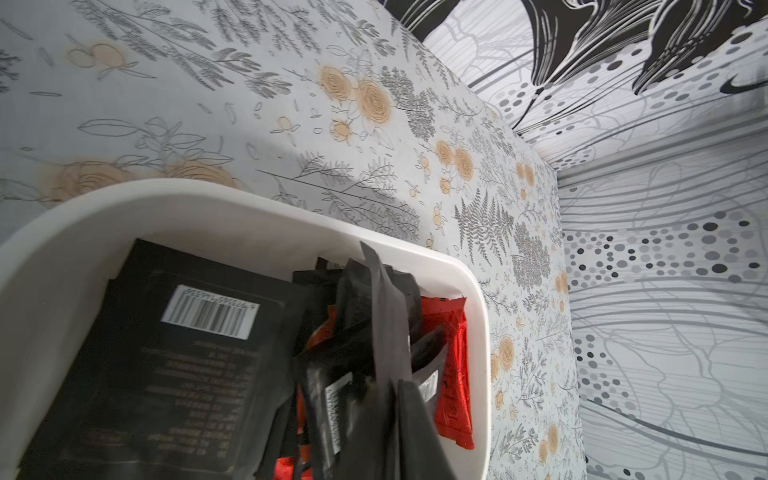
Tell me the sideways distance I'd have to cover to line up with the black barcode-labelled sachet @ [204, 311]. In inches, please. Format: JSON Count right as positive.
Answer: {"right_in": -3.3}
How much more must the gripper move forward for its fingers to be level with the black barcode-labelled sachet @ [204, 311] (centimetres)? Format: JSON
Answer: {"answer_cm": 3.5}
